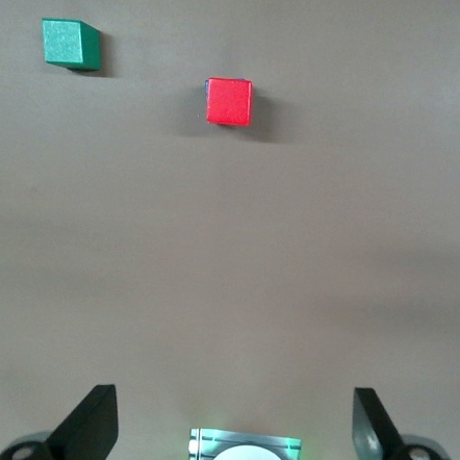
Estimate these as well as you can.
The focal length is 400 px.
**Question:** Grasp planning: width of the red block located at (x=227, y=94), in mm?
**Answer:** 50mm

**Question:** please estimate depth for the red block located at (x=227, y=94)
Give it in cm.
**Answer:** 45.6cm

